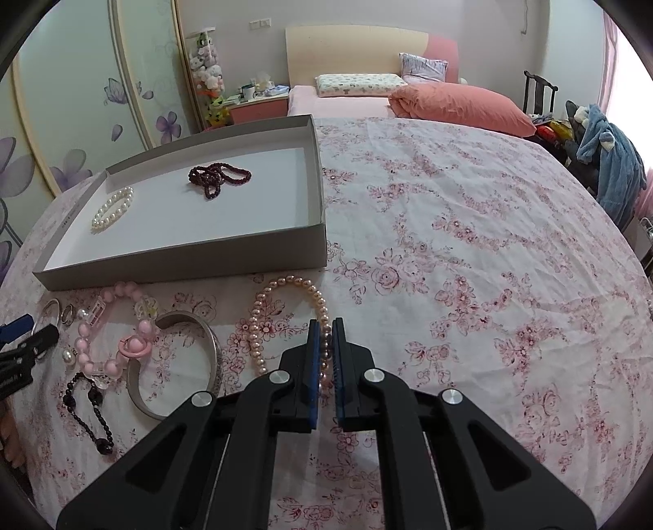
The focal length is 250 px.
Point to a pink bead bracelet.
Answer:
(102,326)

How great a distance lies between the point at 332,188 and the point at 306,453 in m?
0.194

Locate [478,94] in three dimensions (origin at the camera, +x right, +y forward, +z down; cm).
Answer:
(75.0, 85.2, -83.7)

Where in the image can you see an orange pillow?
[456,104]

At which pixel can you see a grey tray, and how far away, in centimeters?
[183,261], 13.5 centimeters

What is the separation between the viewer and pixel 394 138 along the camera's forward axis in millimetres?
282

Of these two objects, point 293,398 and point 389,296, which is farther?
point 389,296

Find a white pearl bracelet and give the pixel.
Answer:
[112, 209]

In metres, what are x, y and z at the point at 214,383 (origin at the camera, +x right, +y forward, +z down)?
(-0.057, 0.109, 0.061)

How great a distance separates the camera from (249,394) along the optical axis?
0.066m

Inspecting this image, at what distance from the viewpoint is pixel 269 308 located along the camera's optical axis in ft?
0.456

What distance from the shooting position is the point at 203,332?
130 millimetres

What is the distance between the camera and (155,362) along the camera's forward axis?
0.116 metres

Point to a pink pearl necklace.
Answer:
(256,311)

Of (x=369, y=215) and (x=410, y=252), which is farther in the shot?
(x=369, y=215)

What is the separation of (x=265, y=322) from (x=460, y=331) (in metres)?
0.109

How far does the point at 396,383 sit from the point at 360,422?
1.7 cm

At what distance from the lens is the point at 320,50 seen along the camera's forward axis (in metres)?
1.456

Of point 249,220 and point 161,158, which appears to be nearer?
point 249,220

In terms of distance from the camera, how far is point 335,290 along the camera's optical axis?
0.476 ft

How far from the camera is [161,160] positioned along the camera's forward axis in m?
0.266

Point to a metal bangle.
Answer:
(183, 359)

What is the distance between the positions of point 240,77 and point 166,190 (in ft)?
6.909
